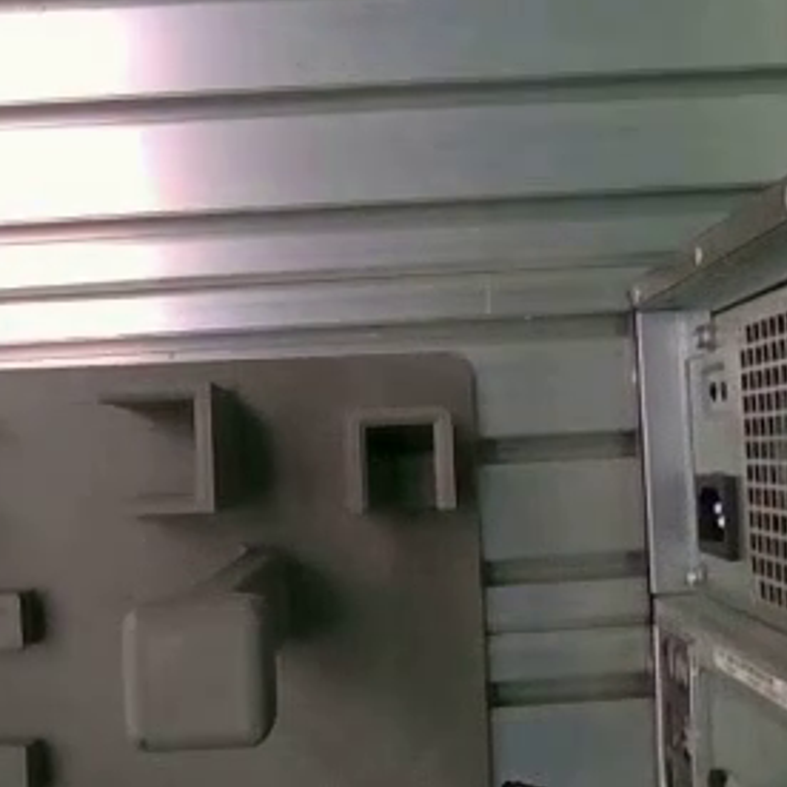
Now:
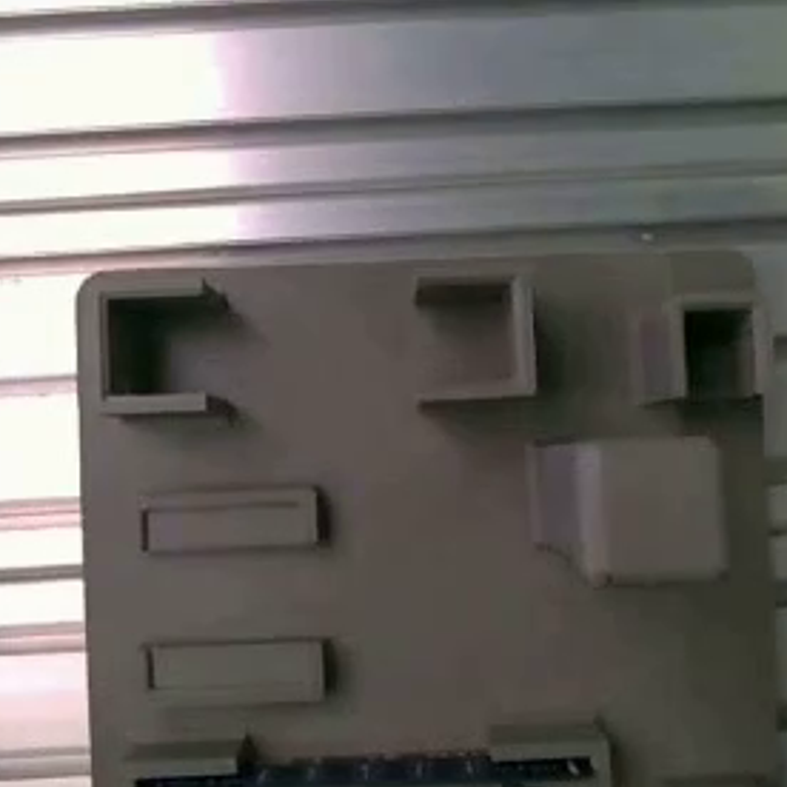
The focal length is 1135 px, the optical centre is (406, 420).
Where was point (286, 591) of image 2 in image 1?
[0, 693]
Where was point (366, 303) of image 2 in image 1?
[80, 408]
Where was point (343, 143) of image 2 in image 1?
[65, 247]
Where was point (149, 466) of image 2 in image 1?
out of view
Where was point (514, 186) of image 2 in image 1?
[234, 289]
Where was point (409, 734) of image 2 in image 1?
out of view
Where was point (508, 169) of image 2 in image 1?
[228, 272]
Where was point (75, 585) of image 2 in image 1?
out of view
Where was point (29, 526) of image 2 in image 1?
out of view
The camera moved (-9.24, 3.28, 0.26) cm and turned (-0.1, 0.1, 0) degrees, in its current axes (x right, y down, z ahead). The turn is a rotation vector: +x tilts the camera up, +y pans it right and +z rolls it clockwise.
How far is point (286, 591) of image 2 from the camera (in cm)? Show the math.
Same point in image 1: (0, 693)
Lens distortion: small
Without the rotation = (0, 693) rotated by (0.1, -0.1, 0) degrees = (-2, 691)
Parallax in x = -2 − 286 = -288 px
Pixels from centre = -2 − 406 = -408 px
Depth = (focal length × move right − pixels from centre × move ahead) / parallax = (1135 × (-9.24) − (-408) × 0.26) / (-288) = (-10487.4 − (-106.08)) / (-288) = -10381.32 / (-288) = 36.0 cm
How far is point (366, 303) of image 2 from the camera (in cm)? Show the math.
Same point in image 1: (80, 408)
Lens distortion: small
Without the rotation = (80, 408) rotated by (0.1, -0.1, 0) degrees = (78, 406)
Parallax in x = 78 − 366 = -288 px
Pixels from centre = 78 − 406 = -328 px
Depth = (focal length × move right − pixels from centre × move ahead) / parallax = (1135 × (-9.24) − (-328) × 0.26) / (-288) = (-10487.4 − (-85.28)) / (-288) = -10402.12 / (-288) = 36.1 cm
